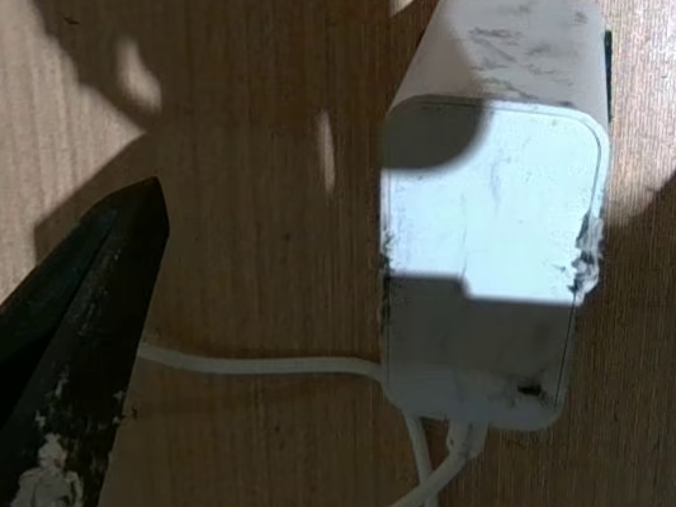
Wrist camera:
Please tell me the depth of the surface at (528, 477) as seen from the camera. about 7.1 in
Measure how far the surface at (15, 146) and the surface at (643, 295) are from each other. about 5.4 in
So how far away from us is the surface at (469, 503) in this picture? about 7.3 in
Can you tell how far the surface at (103, 86) is from the camera? about 6.9 in
What's the depth of the surface at (41, 142) in this frame? about 7.2 in
Check whether the distance from the camera to the surface at (643, 295) is below 15 in. Return a boolean. true
Let me know the depth of the surface at (15, 146). about 7.2 in
What's the distance from my viewpoint to the surface at (230, 170)? about 6.9 in
